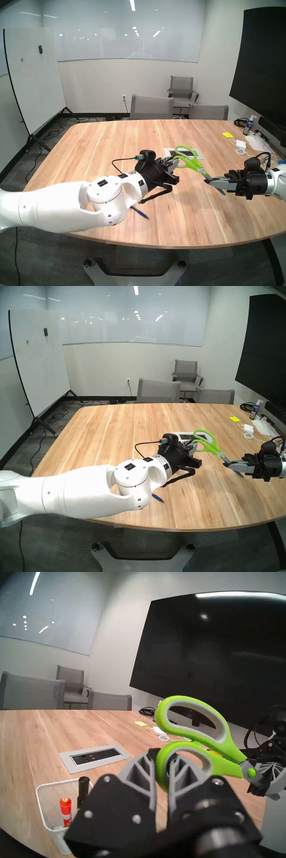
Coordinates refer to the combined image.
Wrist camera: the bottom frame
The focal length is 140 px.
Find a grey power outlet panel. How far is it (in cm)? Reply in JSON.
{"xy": [95, 758], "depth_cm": 49.1}
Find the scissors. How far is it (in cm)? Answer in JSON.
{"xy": [230, 743], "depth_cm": 12.8}
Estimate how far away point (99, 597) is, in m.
2.114
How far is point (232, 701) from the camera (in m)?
0.928
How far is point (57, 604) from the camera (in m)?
1.668
